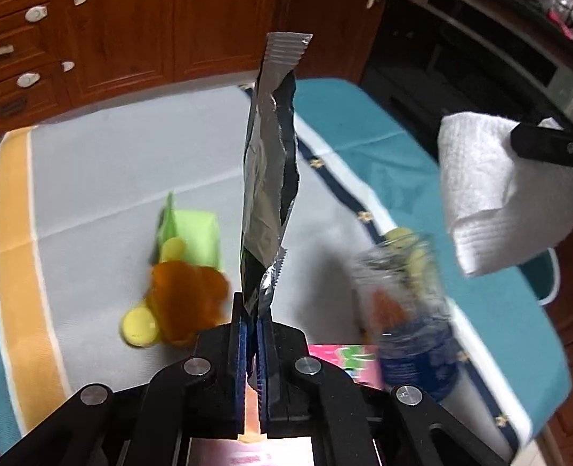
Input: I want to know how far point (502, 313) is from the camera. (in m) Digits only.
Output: 0.310
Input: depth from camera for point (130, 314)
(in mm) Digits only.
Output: 214
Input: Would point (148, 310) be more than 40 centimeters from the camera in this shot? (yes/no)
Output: No
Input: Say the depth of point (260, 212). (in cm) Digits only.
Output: 9.3
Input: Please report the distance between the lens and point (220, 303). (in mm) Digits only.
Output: 235
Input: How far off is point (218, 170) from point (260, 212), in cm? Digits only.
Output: 26.0
